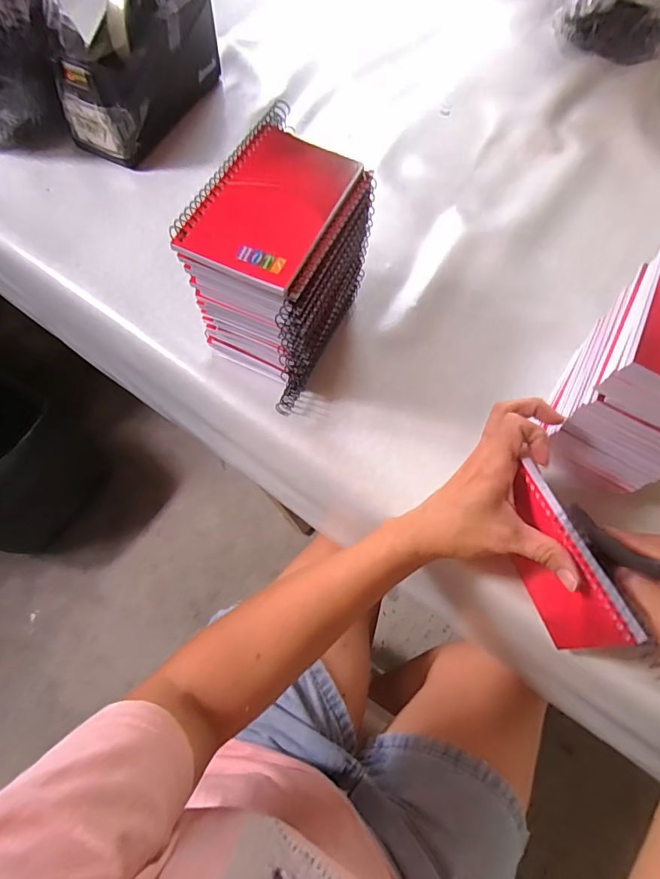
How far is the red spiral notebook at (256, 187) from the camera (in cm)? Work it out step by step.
Endpoints: (284, 104), (173, 248)
Physical size ≈ 12.3 cm
Size in the image = √((284 − 173)² + (248 − 104)²) = 182 px
Focal length ≈ 450 px
Distance from the camera = focal length × physical size ÷ size in the image = 450 × 12.3 ÷ 182 = 30.4 cm
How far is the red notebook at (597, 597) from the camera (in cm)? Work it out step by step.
Endpoints: (521, 460), (642, 646)
Physical size ≈ 15.7 cm
Size in the image = √((642 − 521)² + (646 − 460)²) = 222 px
Distance from the camera = focal length × physical size ÷ size in the image = 450 × 15.7 ÷ 222 = 31.8 cm
